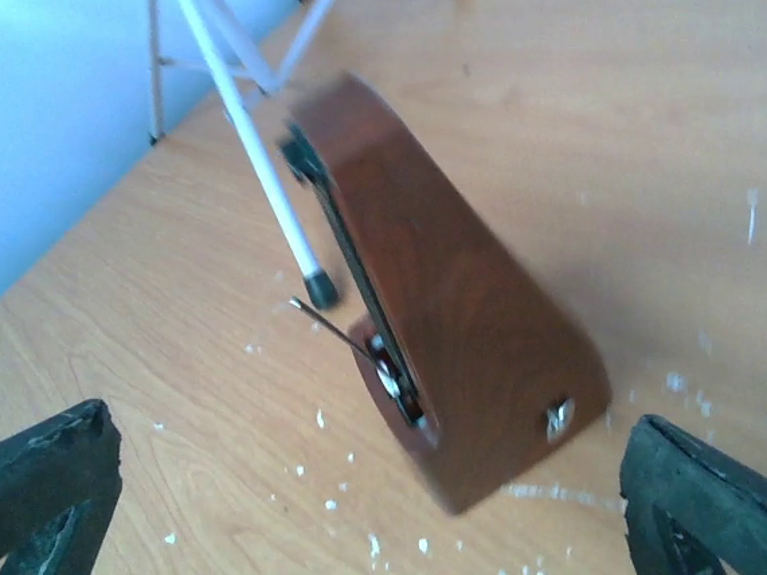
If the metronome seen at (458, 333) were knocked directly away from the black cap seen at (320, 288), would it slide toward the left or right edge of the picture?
Right.
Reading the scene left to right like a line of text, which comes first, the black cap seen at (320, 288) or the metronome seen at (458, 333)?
The black cap.
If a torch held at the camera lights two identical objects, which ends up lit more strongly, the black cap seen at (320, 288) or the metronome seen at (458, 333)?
The metronome.
